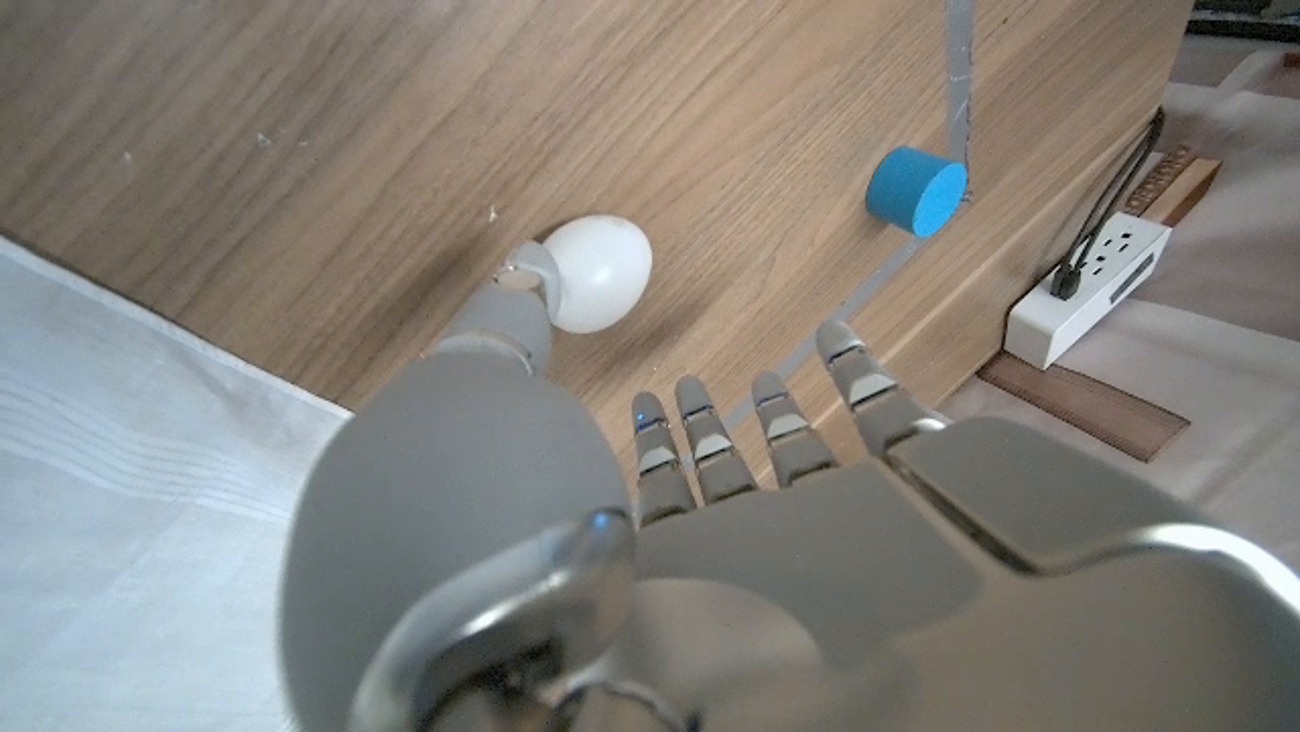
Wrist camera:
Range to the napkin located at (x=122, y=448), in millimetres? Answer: approx. 166 millimetres
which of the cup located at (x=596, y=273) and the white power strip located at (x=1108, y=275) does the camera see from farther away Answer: the white power strip
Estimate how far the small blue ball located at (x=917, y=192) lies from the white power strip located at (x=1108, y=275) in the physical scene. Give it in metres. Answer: approx. 0.370 metres
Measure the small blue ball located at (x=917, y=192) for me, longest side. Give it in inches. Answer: approx. 2.1 inches
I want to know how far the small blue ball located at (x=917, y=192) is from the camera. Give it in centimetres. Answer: approx. 25.6 centimetres
